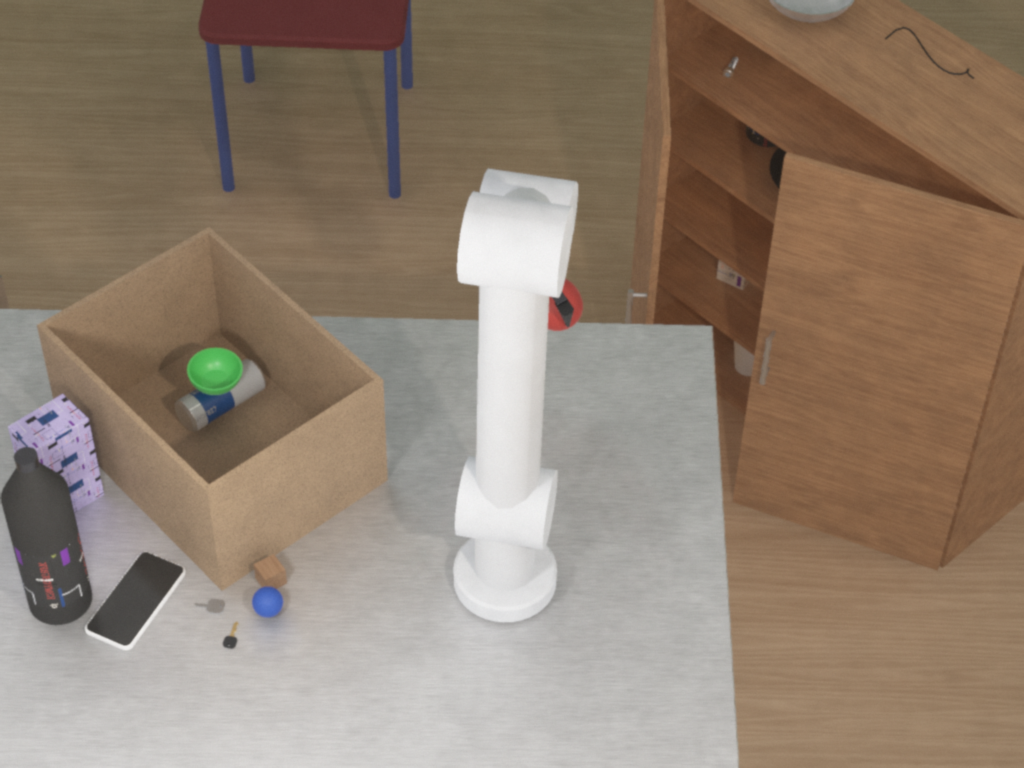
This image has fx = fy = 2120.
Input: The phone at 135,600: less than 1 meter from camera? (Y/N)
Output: N
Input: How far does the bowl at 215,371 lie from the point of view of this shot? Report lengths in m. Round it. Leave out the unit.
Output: 3.1
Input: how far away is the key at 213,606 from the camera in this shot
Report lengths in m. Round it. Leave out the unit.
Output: 2.9
